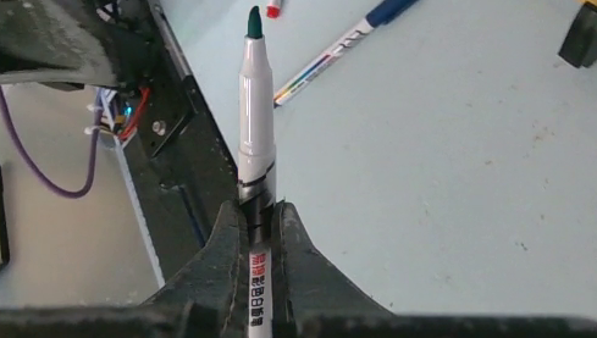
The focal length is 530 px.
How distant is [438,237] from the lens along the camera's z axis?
1.021 ft

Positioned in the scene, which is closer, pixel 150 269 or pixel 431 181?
pixel 431 181

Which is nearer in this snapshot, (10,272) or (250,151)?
(250,151)

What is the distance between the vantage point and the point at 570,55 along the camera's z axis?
10.15 inches

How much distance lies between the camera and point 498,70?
0.300m

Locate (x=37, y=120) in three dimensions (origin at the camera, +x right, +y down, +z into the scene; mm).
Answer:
(-358, -67, 692)

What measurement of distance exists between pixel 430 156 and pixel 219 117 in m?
0.202

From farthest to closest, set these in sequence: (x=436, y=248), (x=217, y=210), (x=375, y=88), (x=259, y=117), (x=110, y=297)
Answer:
(x=110, y=297), (x=217, y=210), (x=375, y=88), (x=436, y=248), (x=259, y=117)

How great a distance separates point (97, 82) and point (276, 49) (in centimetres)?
30.1

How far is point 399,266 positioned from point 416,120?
90 millimetres

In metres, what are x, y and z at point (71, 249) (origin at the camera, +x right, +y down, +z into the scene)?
(-0.261, 0.092, 0.588)

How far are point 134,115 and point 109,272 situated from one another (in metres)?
0.164

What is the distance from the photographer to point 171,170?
1.571ft

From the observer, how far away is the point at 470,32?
0.314m

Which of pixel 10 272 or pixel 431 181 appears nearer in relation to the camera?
pixel 431 181

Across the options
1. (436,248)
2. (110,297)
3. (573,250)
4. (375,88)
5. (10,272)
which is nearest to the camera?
(573,250)

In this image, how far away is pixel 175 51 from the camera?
50.4 cm

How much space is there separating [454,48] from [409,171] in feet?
0.259

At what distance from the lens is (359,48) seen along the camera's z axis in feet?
1.194

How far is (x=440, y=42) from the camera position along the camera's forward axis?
326 millimetres

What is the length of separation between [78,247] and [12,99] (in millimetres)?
322

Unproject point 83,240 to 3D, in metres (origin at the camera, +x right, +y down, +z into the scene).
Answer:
(-0.239, 0.080, 0.571)

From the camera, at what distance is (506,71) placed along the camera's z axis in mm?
298
